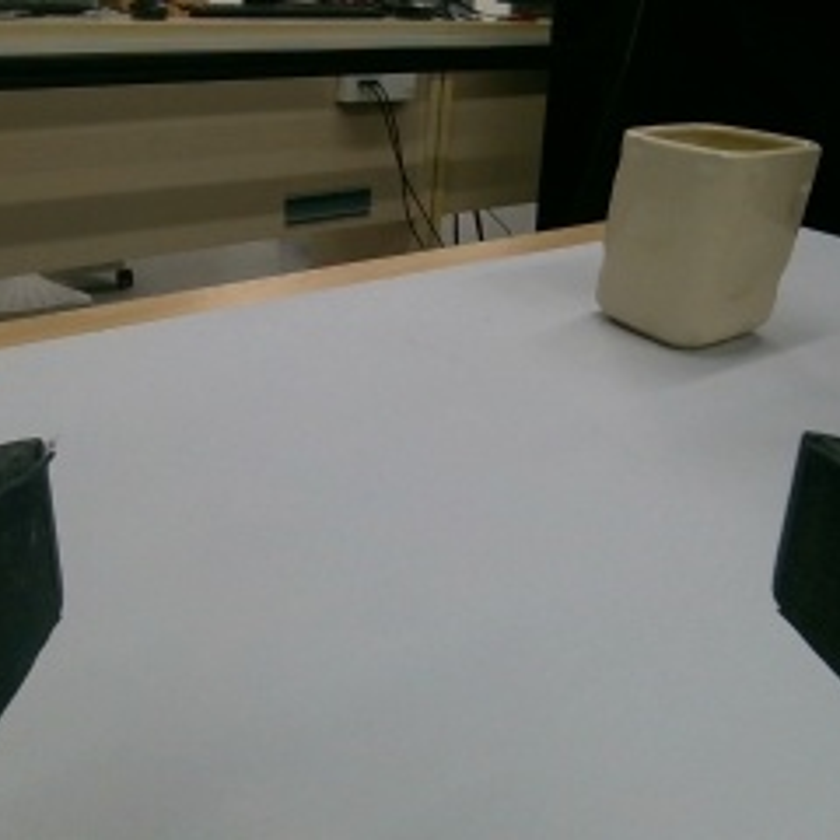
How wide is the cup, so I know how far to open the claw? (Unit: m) Roughly 0.097 metres.
